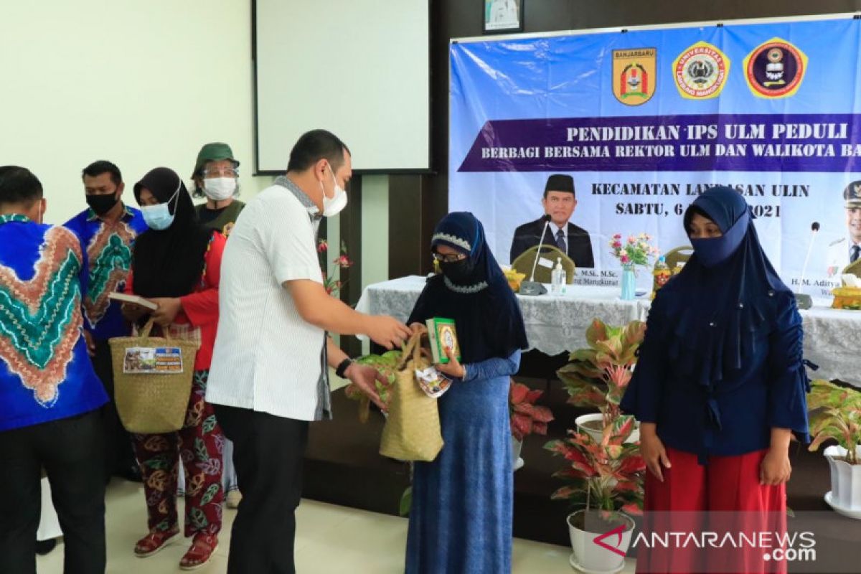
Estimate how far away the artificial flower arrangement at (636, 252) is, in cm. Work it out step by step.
Edge pixels: (611, 250), (657, 250)
Real size ≈ 24.7 cm
Size in the image = 657 − 611 = 46 px
Focal length ≈ 750 px
Distance = focal length × real size / size in the image = 750 × 24.7 / 46 = 402.7 cm
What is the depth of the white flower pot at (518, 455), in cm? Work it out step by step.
Edge pixels: (515, 437), (516, 471)
Real size ≈ 14.4 cm
Size in the image = √((516 − 515)² + (471 − 437)²) = 34 px
Distance = focal length × real size / size in the image = 750 × 14.4 / 34 = 317.6 cm
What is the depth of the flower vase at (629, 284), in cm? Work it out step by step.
Edge pixels: (629, 264), (627, 300)
Real size ≈ 19.0 cm
Size in the image = √((629 − 627)² + (300 − 264)²) = 36 px
Distance = focal length × real size / size in the image = 750 × 19.0 / 36 = 395.8 cm
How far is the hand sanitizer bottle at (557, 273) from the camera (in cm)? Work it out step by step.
Edge pixels: (560, 257), (558, 294)
Real size ≈ 20.8 cm
Size in the image = √((560 − 558)² + (294 − 257)²) = 37 px
Distance = focal length × real size / size in the image = 750 × 20.8 / 37 = 421.6 cm
